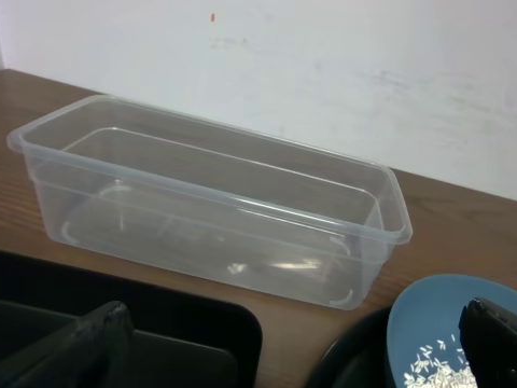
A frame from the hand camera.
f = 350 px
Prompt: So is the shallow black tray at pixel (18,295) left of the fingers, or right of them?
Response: left

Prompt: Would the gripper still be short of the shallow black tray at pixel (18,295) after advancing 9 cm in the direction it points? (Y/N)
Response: Y

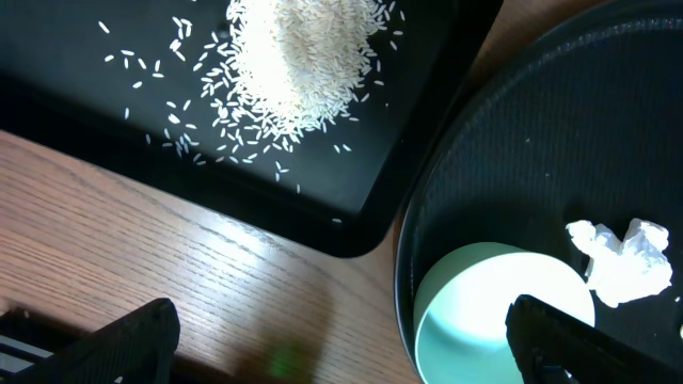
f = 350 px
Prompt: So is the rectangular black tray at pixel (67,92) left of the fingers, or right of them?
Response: left

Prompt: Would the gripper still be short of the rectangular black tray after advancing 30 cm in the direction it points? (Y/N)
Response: N

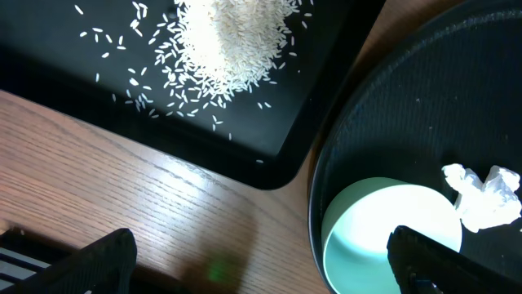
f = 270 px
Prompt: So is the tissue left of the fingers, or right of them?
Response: right

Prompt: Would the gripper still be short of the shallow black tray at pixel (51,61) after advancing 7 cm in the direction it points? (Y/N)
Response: Y

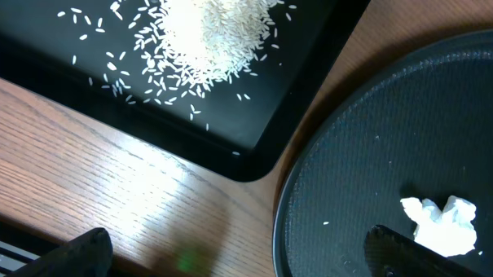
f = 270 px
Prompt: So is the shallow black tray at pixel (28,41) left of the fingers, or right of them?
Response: left

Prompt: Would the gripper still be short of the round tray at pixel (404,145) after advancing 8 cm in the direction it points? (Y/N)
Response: Y

